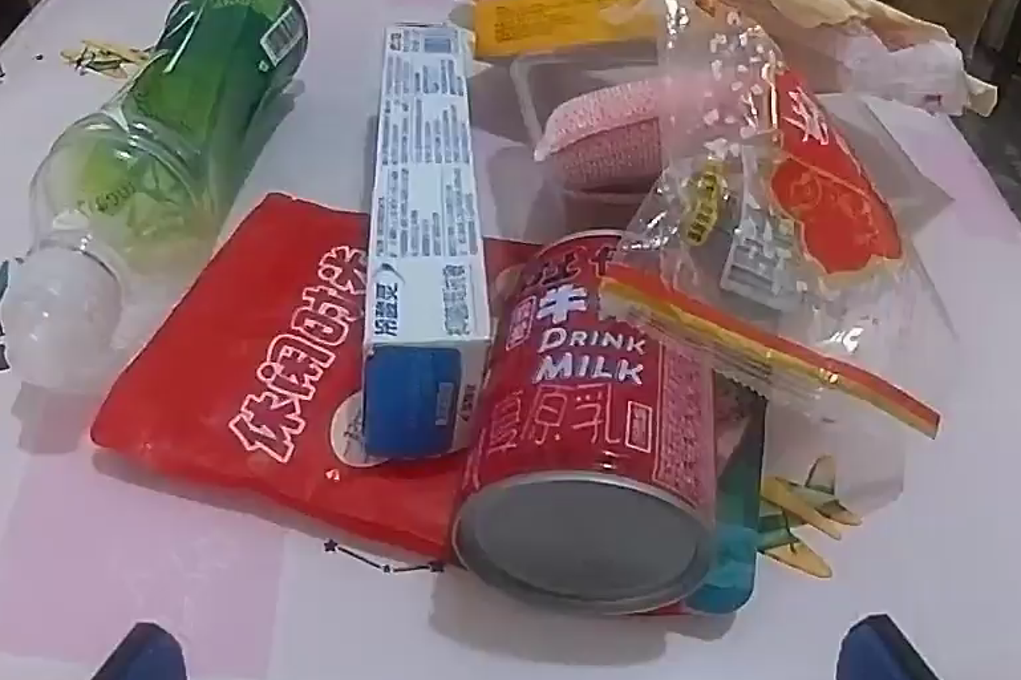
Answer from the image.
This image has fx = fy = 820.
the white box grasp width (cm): 3.3
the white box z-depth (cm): 23.9
